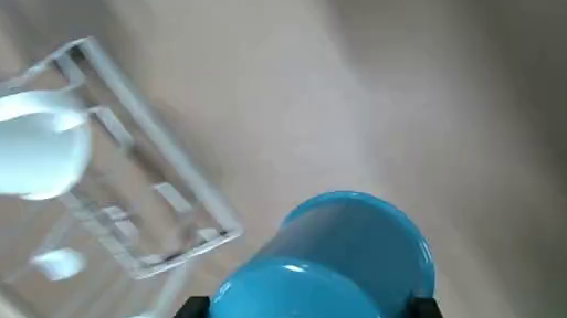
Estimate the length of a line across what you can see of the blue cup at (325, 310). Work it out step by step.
True size ≈ 6.2 cm
Edge pixels: (210, 308), (407, 313)
Apparent size = sqrt((407 - 210)^2 + (313 - 308)^2) = 197 px
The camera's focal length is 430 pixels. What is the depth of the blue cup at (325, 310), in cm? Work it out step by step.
Depth = focal length * true size / apparent size = 430 * 6.2 / 197 = 13.5 cm
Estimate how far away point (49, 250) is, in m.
0.483
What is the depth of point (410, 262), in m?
0.155
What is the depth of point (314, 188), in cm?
42.1
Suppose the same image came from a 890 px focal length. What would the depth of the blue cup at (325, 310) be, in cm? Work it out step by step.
Depth = focal length * true size / apparent size = 890 * 6.2 / 197 = 28.0 cm
